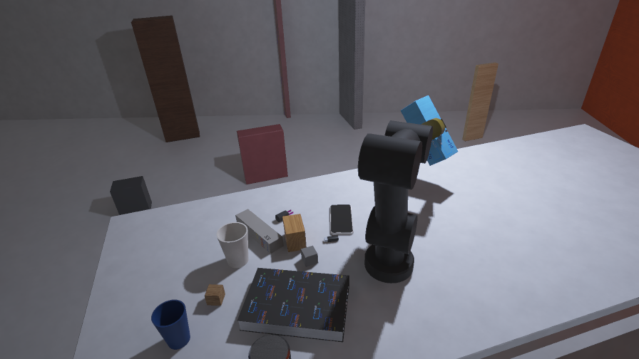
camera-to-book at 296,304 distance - 34.0 inches
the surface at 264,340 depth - 31.1 inches
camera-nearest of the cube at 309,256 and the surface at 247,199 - The cube at 309,256
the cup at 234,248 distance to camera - 38.0 inches
